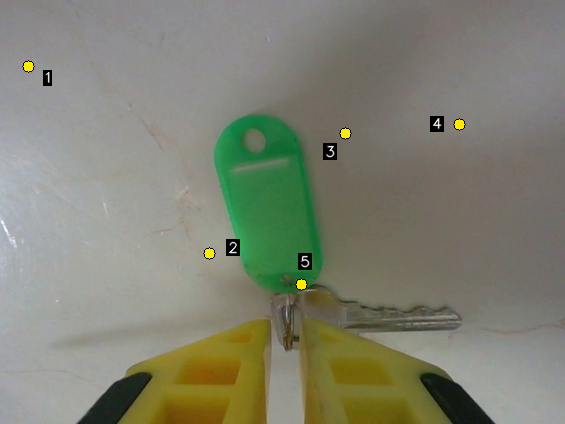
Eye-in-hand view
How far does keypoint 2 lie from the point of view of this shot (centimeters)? approx. 10.0 cm
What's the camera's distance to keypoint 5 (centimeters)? approx. 9.7 cm
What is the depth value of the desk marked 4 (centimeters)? approx. 7.6 cm
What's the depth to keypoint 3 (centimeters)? approx. 8.1 cm
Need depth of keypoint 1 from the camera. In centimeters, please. approx. 8.5 cm
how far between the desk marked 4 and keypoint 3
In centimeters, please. approx. 2.5 cm
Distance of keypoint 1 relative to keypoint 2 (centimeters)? approx. 6.6 cm
